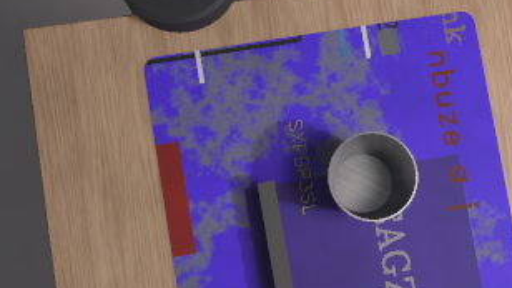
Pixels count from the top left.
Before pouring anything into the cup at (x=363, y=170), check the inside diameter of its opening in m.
0.056
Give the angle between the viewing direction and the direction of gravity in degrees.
10
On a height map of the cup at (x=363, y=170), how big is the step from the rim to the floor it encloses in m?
0.045
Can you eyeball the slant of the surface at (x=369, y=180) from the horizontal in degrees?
0
